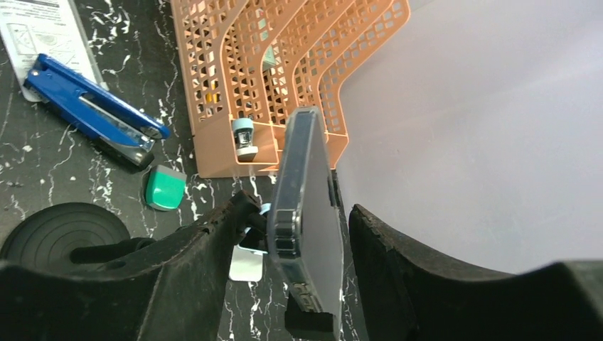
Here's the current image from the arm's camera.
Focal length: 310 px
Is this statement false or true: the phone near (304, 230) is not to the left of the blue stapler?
true

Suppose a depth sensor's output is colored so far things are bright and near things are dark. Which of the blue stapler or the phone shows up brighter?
the blue stapler

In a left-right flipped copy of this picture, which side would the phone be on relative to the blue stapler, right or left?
left

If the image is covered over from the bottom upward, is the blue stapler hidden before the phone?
no

